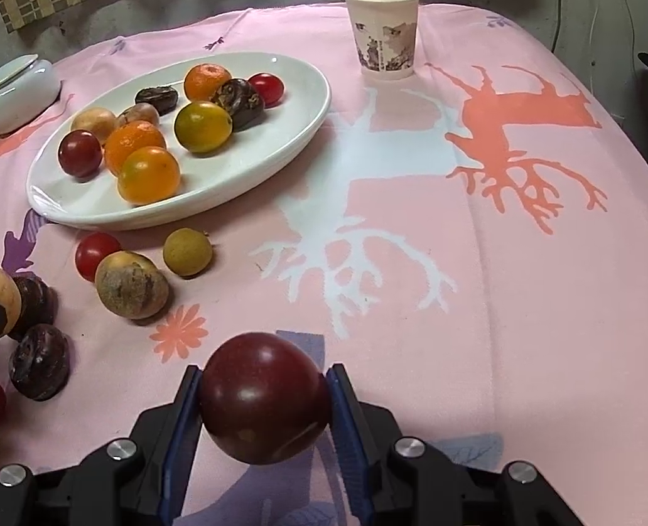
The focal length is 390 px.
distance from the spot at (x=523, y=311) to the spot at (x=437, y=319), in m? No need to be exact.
About 0.05 m.

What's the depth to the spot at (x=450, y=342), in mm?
About 167 mm.

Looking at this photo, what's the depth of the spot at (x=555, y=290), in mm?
About 173 mm.

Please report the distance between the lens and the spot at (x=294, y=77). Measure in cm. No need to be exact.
About 31 cm.

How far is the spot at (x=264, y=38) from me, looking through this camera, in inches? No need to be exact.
About 17 in.

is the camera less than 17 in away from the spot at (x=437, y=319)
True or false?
True.

